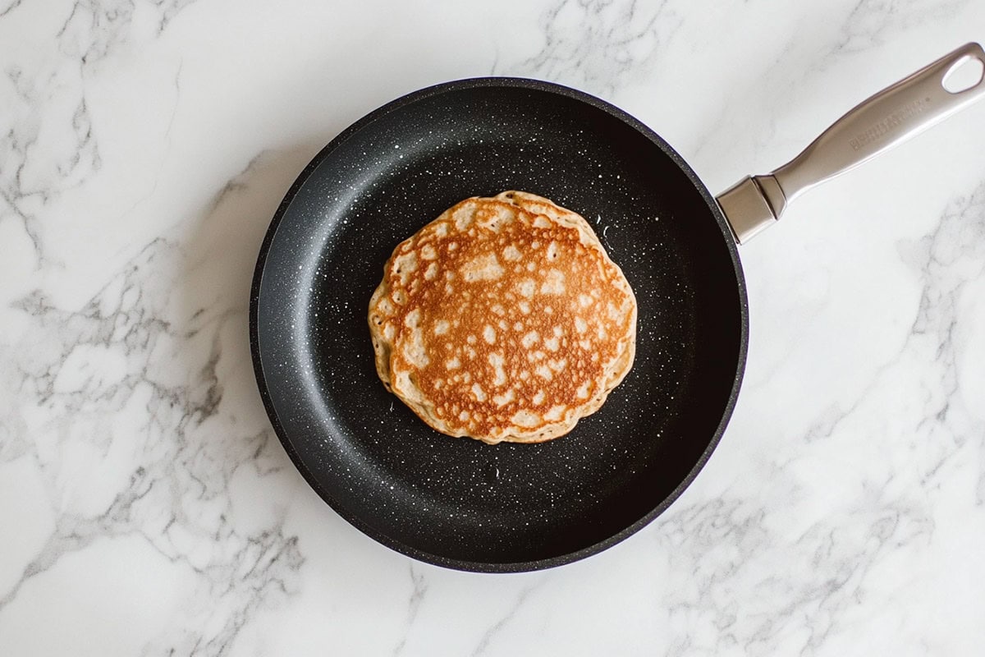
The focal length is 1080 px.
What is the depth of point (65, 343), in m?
0.58
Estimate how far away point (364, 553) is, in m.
0.59
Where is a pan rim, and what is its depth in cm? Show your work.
Location: (257, 305)
Edges: (489, 569), (497, 77)
Size in pixels = sqrt((497 - 489)^2 + (569 - 77)^2) = 492 px
Physical size: about 25.5 cm
Depth = focal length * physical size / size in pixels = 1080 * 25.5 / 492 = 56.0 cm
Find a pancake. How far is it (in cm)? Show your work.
Location: (502, 321)
Edges: (370, 327), (634, 315)
Size in pixels = sqrt((634 - 370)^2 + (327 - 315)^2) = 264 px
Physical size: about 13.9 cm
Depth = focal length * physical size / size in pixels = 1080 * 13.9 / 264 = 56.9 cm
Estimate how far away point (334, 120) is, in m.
0.59
